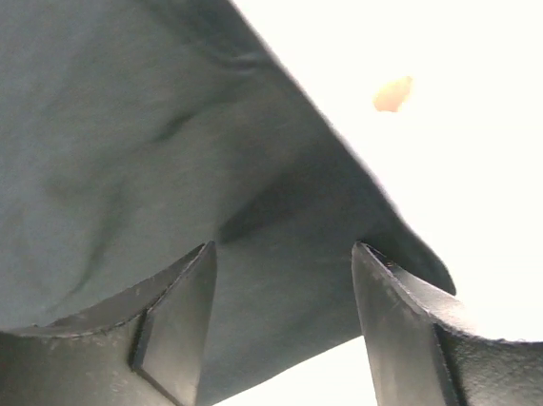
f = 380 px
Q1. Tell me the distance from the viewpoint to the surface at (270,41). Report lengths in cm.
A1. The depth is 12.4 cm.

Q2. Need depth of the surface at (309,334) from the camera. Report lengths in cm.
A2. Around 17.0 cm.

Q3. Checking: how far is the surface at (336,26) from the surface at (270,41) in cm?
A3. It comes to 2.2 cm.

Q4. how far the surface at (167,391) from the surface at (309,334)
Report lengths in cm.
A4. Somewhere around 9.1 cm.

